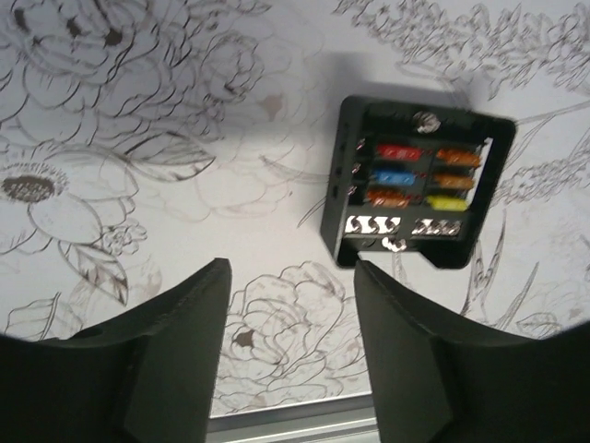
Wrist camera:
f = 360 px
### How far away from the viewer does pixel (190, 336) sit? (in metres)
Roughly 0.093 m.

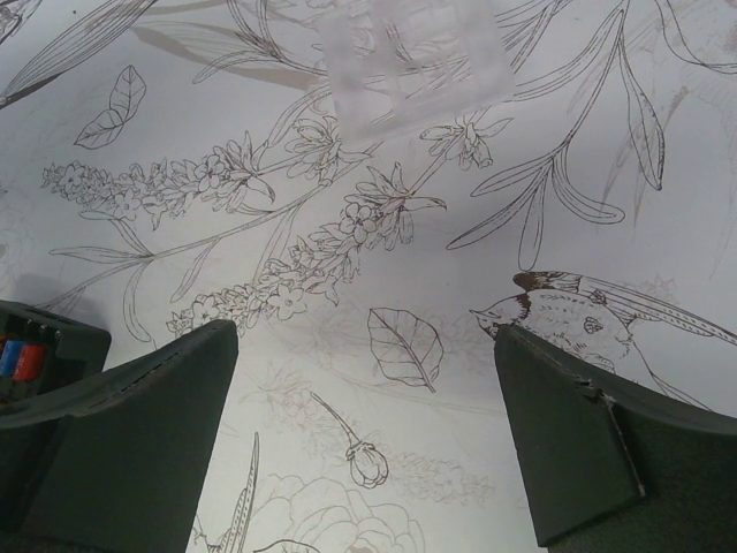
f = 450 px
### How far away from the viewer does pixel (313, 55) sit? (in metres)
Roughly 0.267 m.

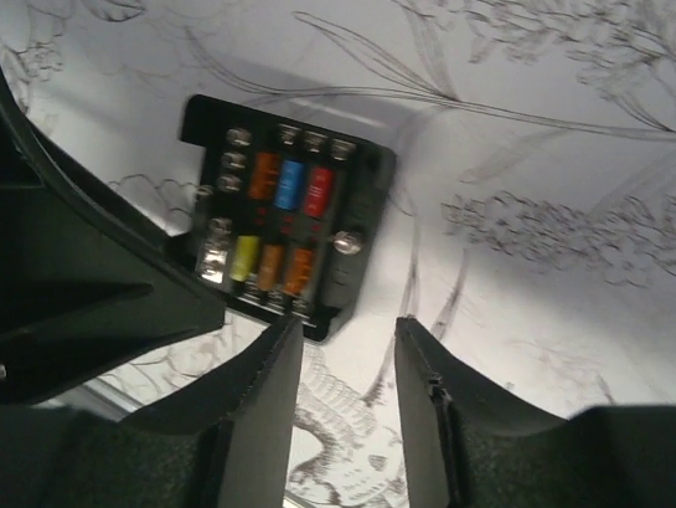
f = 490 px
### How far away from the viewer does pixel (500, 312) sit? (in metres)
Roughly 0.210 m.

